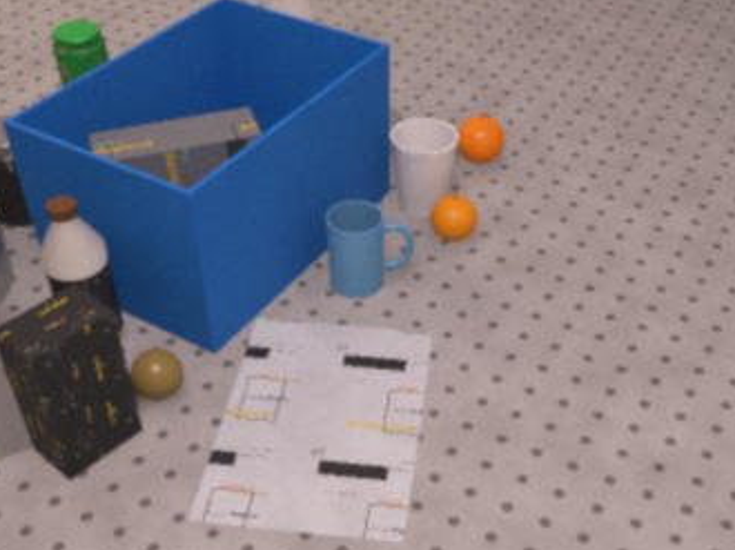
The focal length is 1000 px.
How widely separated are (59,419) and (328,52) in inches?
23.58

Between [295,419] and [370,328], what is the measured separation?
165mm

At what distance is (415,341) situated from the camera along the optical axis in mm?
1153

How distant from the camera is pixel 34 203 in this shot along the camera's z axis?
1.172 metres

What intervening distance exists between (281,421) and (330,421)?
52 millimetres

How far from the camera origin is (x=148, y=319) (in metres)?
1.179

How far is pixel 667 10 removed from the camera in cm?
182.8

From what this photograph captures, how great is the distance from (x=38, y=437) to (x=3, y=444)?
4.6cm

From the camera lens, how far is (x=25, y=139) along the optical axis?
1.106 metres

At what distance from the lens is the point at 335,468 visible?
39.71 inches

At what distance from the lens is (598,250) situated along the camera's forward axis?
1281 millimetres

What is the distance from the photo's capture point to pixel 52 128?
1.168m

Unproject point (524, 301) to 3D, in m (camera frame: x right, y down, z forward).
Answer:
(0.191, 0.033, 1.205)

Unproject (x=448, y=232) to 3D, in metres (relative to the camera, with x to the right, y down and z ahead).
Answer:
(0.104, -0.054, 1.270)

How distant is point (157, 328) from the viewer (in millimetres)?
1178

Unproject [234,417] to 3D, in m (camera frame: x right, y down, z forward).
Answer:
(-0.141, 0.153, 1.066)
